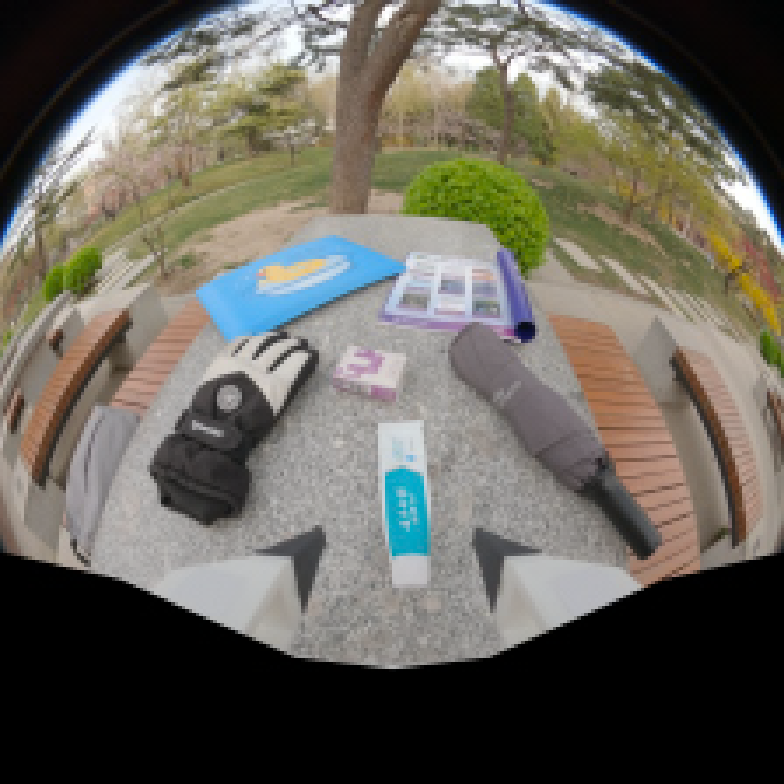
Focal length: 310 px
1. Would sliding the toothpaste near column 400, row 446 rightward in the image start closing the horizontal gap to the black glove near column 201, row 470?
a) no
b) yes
a) no
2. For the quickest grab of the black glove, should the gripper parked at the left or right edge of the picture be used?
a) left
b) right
a) left
